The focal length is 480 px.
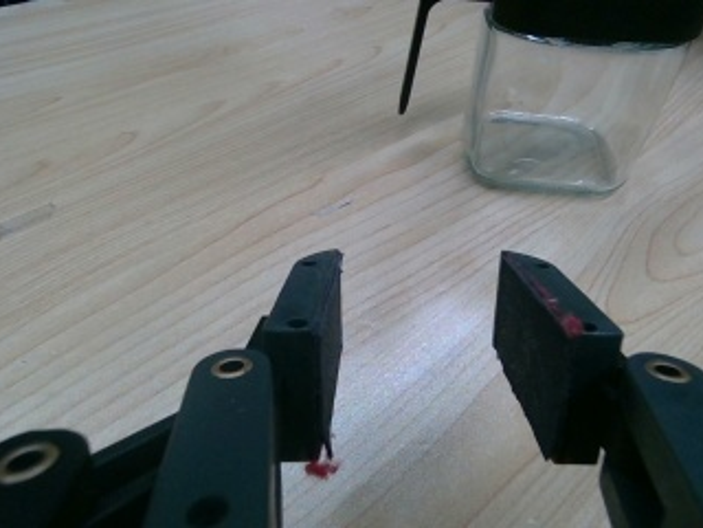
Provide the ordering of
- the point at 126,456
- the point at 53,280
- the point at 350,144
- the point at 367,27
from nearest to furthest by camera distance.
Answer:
the point at 126,456, the point at 53,280, the point at 350,144, the point at 367,27

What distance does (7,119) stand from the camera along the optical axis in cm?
25.8

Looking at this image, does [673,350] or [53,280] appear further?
[53,280]

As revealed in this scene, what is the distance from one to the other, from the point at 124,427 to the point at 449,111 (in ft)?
0.700

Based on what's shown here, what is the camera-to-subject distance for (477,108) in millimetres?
194

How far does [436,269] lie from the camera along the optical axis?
17.8cm

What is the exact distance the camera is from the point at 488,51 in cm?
17.9

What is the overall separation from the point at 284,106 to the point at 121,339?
0.518 ft

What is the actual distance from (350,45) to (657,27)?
0.211 metres

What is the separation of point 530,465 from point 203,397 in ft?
0.327

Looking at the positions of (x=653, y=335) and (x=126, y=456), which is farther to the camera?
(x=653, y=335)

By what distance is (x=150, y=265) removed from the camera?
0.182 metres

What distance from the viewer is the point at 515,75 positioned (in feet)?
0.574

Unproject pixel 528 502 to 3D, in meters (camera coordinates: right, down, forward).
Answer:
(0.046, 0.062, 0.120)

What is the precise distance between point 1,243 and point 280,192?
110 millimetres

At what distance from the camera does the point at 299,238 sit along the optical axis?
0.626 feet

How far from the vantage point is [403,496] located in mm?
123

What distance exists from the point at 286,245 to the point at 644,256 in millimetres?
140

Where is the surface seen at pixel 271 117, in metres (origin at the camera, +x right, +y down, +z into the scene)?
(-0.042, -0.078, 0.256)

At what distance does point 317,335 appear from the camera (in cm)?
7.4

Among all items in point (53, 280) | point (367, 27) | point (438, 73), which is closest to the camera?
point (53, 280)

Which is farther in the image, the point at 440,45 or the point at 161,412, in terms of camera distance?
the point at 440,45

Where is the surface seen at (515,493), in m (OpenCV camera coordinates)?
(0.043, 0.060, 0.122)
